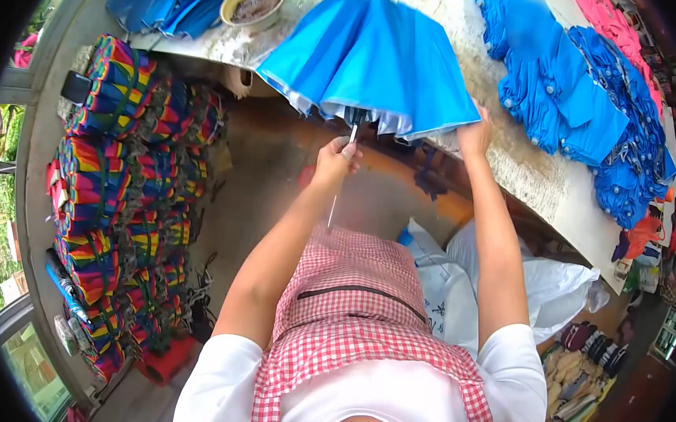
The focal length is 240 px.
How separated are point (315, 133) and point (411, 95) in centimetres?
81.4

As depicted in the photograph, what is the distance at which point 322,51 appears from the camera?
1.111 ft

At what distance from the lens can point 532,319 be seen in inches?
26.29

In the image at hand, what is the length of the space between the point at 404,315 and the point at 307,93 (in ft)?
1.306

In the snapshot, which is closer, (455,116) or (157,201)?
(455,116)

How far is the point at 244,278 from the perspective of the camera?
12.11 inches

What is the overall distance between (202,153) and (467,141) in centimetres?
121.1

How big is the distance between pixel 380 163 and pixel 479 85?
765mm

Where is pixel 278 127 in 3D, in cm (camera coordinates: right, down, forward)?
(-29.7, -41.1, 111.1)

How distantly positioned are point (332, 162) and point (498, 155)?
1.267ft

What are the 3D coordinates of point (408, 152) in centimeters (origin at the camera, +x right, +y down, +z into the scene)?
(35.9, -30.0, 116.9)

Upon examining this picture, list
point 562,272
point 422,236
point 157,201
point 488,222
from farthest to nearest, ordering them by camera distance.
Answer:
point 422,236 → point 157,201 → point 562,272 → point 488,222

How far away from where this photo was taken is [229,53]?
412mm

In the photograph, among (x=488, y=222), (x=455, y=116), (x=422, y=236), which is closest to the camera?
(x=488, y=222)

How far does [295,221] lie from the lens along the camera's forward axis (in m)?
0.349

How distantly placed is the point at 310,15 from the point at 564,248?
203.3cm

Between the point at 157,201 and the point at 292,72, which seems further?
the point at 157,201

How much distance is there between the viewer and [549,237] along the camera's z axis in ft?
4.074

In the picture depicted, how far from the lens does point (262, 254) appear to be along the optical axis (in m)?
0.326

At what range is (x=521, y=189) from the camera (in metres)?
0.468

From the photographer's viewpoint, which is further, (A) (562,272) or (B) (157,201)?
(B) (157,201)

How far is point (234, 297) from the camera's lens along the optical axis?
0.946 ft

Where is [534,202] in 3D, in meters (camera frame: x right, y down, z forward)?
(0.512, -0.022, 0.469)
